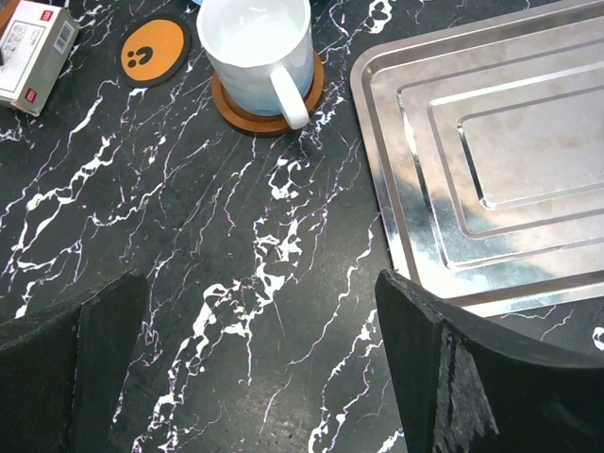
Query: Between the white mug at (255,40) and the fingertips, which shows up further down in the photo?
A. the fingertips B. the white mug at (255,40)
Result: A
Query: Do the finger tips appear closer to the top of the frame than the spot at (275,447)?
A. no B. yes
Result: B
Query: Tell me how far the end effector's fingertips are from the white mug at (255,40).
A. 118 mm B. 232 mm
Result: B
